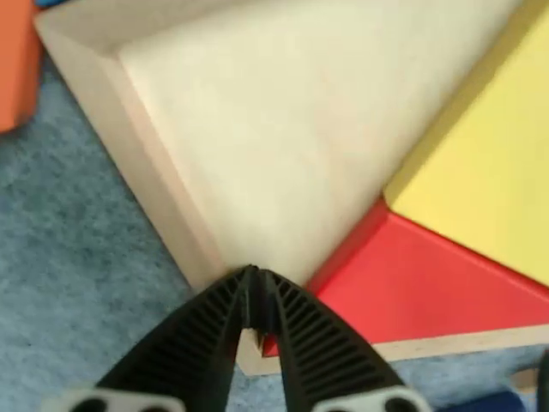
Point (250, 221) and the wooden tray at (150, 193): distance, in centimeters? Somewhere around 2.6 centimeters.
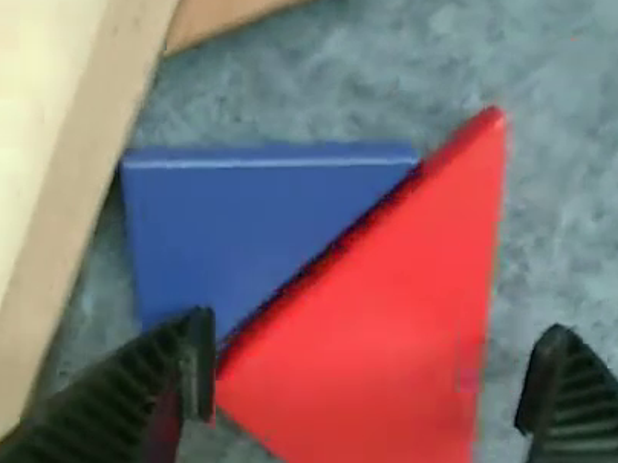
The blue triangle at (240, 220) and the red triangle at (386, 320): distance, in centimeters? Somewhere around 2.9 centimeters.
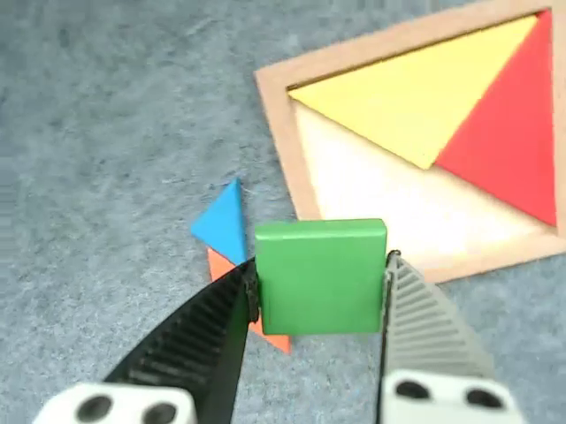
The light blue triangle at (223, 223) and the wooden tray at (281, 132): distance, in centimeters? Somewhere around 5.0 centimeters.
